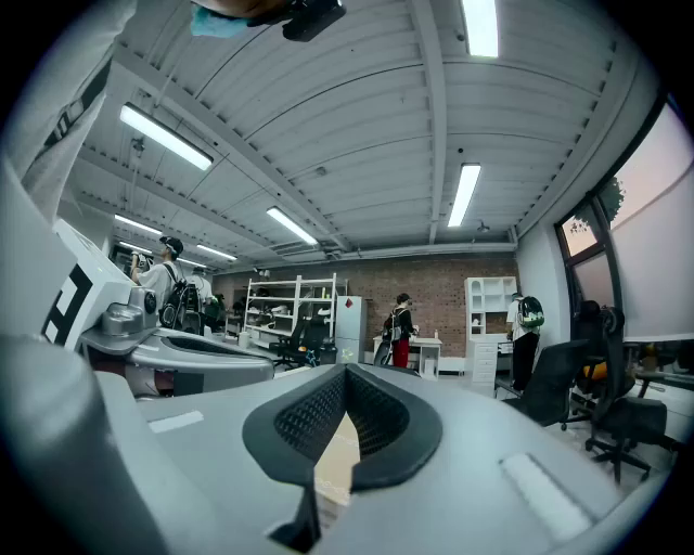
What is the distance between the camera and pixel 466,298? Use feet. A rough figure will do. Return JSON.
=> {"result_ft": 9}
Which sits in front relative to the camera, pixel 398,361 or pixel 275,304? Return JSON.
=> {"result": "pixel 398,361"}
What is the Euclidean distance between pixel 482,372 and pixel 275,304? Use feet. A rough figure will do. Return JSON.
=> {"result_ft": 16}
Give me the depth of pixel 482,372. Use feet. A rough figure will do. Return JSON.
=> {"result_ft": 7}
